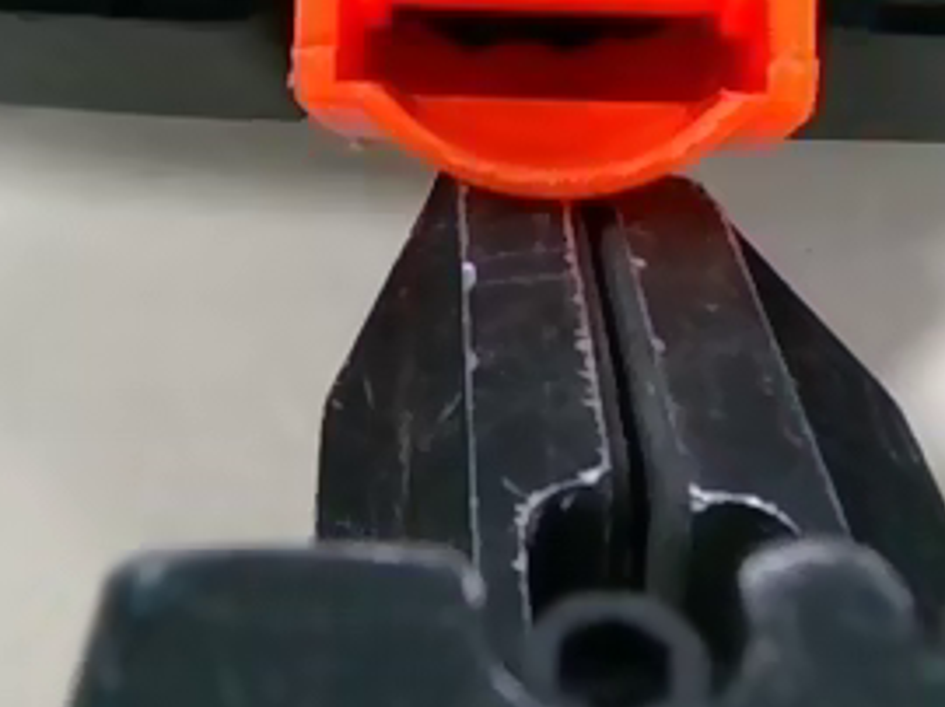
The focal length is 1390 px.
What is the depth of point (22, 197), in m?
0.119
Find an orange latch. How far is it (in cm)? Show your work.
Position in the image: (680, 54)
Opposite edges: (295, 0), (817, 10)
Size in the image = sqrt((817 - 295)**2 + (10 - 0)**2) = 522 px
Actual size ~ 2.7 cm
Distance = focal length * actual size / size in the image = 1390 * 2.7 / 522 = 7.2 cm
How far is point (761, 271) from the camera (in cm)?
7.5
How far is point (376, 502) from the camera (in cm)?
6.4
